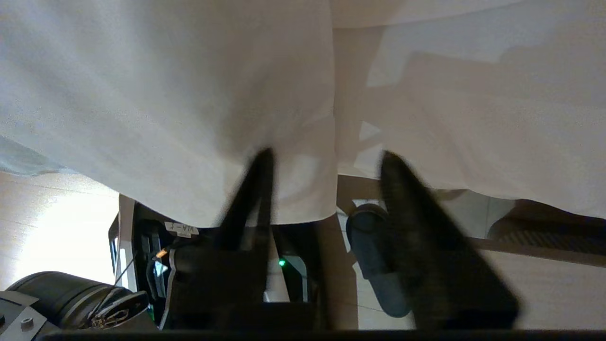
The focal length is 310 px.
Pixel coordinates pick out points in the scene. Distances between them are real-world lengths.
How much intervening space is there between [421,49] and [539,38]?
5.0cm

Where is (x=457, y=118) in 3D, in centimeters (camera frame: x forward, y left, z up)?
(16.7, -8.3, 2.9)

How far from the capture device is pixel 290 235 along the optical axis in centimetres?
61.6

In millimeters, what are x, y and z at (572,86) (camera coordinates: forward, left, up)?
(142, -125, 40)

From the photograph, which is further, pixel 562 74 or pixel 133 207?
pixel 133 207

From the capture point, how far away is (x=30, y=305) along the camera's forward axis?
379 millimetres

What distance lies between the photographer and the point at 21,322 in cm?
33.3

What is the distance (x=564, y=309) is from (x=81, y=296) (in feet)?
1.753

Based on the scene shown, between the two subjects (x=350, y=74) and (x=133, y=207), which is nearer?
(x=350, y=74)

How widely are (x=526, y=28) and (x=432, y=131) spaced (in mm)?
63

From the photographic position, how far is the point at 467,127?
16.8 centimetres

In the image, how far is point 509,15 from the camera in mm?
137

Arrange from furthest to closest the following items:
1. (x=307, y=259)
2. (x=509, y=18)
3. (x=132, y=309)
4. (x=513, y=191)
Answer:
(x=307, y=259)
(x=132, y=309)
(x=513, y=191)
(x=509, y=18)

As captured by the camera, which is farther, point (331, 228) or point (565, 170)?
point (331, 228)

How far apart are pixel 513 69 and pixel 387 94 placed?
0.060m

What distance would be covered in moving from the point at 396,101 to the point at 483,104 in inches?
1.72

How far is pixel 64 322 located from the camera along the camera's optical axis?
0.378 metres

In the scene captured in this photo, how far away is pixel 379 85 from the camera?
17.0 cm

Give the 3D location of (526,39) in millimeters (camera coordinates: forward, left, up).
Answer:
(139, -101, 61)

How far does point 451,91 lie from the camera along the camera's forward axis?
0.161 metres

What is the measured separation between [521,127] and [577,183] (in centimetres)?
4.4

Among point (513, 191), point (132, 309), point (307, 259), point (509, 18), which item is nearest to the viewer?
point (509, 18)

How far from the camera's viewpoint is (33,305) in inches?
15.31
